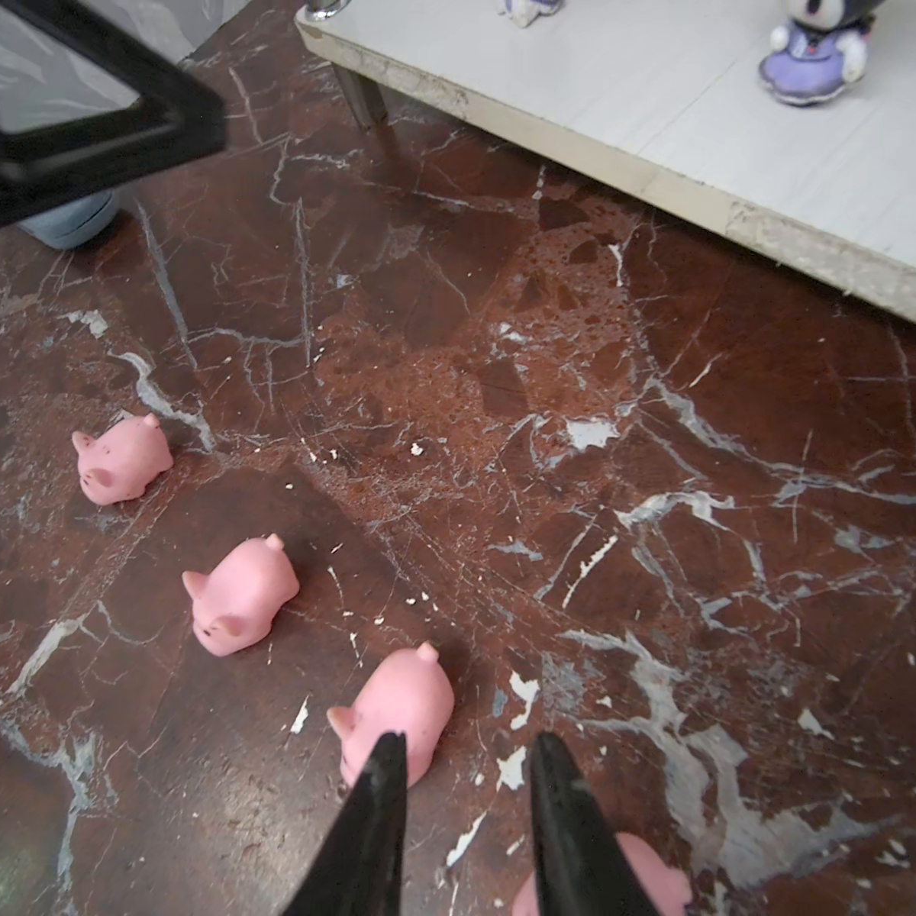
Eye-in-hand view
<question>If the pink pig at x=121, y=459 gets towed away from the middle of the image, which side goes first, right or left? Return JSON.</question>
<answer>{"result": "left"}</answer>
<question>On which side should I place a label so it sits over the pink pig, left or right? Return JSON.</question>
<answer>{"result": "left"}</answer>
